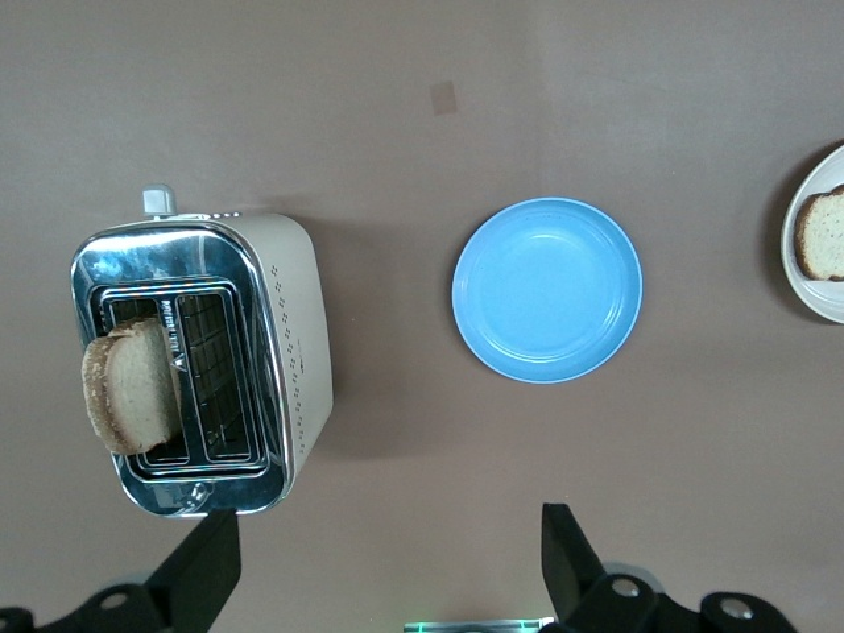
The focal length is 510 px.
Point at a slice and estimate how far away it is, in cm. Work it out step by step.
Pixel: (127, 379)
Endpoints: (118, 328), (140, 451)
Span in the image = √((140 − 118)² + (451 − 328)²) = 125 px
Actual span ≈ 9.5 cm
Distance = focal length × actual span ÷ span in the image = 510 × 9.5 ÷ 125 = 38.8 cm
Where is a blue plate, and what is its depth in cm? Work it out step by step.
Pixel: (546, 290)
Endpoints: (452, 290), (641, 290)
Span in the image = 641 − 452 = 189 px
Actual span ≈ 19.8 cm
Distance = focal length × actual span ÷ span in the image = 510 × 19.8 ÷ 189 = 53.4 cm
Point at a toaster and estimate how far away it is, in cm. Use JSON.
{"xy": [230, 280], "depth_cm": 37.9}
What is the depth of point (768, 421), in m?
0.590
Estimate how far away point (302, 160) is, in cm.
53.4
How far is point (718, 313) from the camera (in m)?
0.561
